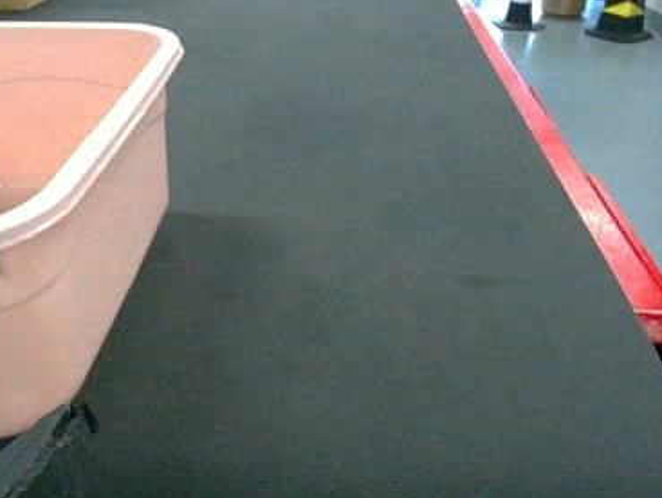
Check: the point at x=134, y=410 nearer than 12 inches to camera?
No.

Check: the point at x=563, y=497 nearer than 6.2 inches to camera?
No.

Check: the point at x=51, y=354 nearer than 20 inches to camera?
Yes.

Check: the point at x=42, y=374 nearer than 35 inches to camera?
Yes.

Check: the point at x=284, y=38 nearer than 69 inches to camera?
Yes.

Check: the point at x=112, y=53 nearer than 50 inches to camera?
Yes.

